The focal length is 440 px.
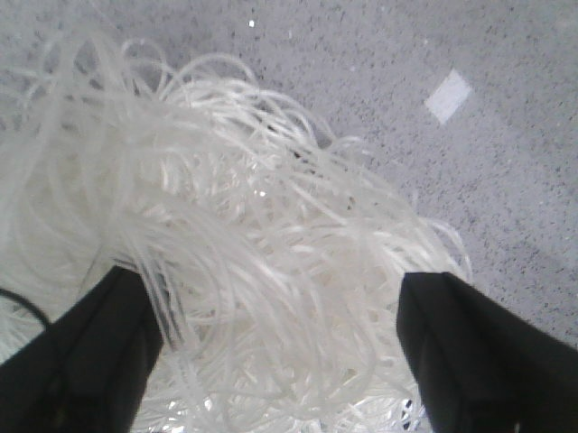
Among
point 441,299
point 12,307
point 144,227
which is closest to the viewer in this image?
point 441,299

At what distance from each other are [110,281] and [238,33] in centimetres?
19.4

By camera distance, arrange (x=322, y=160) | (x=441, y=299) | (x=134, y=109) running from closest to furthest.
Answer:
(x=441, y=299), (x=134, y=109), (x=322, y=160)

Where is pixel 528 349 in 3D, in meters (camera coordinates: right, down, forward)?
(0.040, 0.025, 0.074)

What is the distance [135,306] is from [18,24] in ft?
0.62

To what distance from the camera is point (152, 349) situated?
0.10 meters

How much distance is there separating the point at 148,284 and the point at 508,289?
0.824 ft

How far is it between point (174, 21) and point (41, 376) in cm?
21.6

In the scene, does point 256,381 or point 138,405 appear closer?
point 138,405

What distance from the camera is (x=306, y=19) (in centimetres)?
27.6

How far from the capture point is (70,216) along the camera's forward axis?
0.625 ft

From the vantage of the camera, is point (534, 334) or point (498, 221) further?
point (498, 221)

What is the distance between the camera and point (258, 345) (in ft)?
0.62

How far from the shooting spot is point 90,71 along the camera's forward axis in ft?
0.74

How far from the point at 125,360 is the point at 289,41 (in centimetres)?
22.5

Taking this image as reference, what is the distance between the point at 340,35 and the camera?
0.928 ft

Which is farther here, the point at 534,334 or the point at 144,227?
the point at 144,227

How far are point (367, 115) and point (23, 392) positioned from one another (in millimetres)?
242

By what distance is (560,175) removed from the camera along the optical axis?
0.33 metres

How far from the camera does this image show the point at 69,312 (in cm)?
9.0

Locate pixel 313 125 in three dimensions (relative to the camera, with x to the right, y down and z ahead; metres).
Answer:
(0.014, -0.043, 0.264)

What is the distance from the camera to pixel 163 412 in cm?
18.9

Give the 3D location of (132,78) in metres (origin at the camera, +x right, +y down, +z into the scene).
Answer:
(-0.081, -0.062, 0.231)
